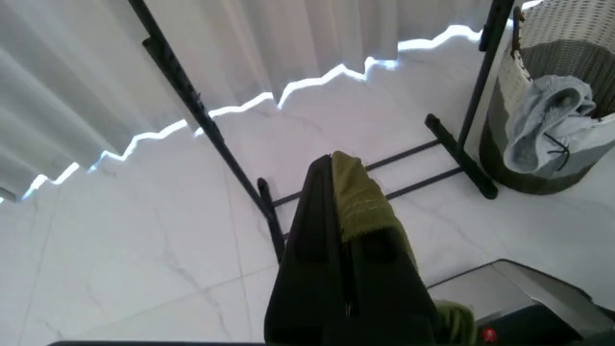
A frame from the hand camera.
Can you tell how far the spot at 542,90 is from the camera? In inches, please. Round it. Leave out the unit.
24

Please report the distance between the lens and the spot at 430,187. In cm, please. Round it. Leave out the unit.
108

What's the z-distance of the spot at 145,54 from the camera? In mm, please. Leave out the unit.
1159

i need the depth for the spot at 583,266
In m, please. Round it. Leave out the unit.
0.86

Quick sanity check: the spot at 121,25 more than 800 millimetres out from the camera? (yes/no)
yes

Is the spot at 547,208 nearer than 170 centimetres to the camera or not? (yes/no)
yes

